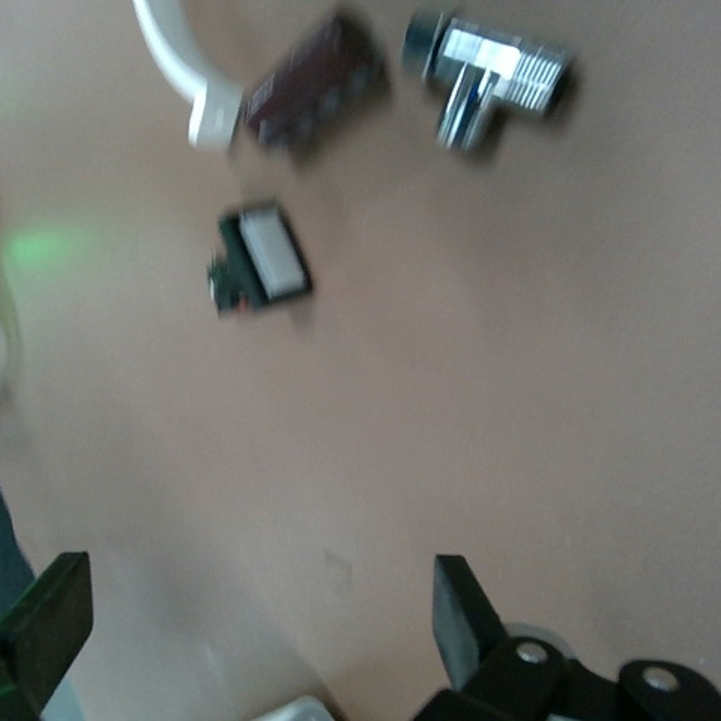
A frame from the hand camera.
Viewed from the camera, which direction does the chrome fitting at (485, 78) move if it trades places with the dark block at (313, 84): right or left? Left.
From the middle of the image, which direction, left or right, should a sideways sweep go so that it reaches the border having never met the chrome fitting at (485, 78)? Left.
Moving your eyes downward from the top of the picture, which do you hit first: the small black-framed module at (262, 260) or the chrome fitting at (485, 78)? The chrome fitting.
Sweeping upward from the bottom border of the picture, would the small black-framed module at (262, 260) be reached after the chrome fitting at (485, 78)? No.
